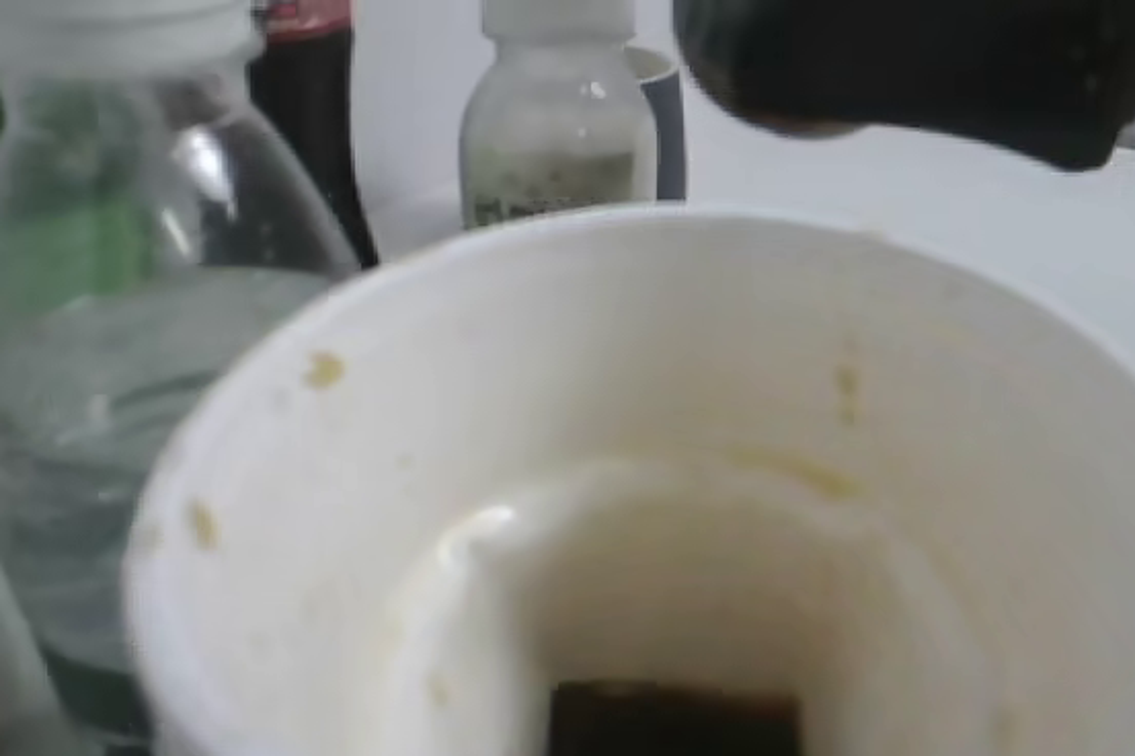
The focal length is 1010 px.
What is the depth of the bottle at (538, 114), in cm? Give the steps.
Physical span ≈ 4.9 cm
Endpoints: (466, 114), (651, 114)
Span in the image = 651 - 466 = 185 px
Depth = focal length * physical span / span in the image = 1010 * 4.9 / 185 = 26.8 cm
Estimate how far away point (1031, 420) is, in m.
0.083
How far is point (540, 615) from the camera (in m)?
0.101
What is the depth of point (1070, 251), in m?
0.441
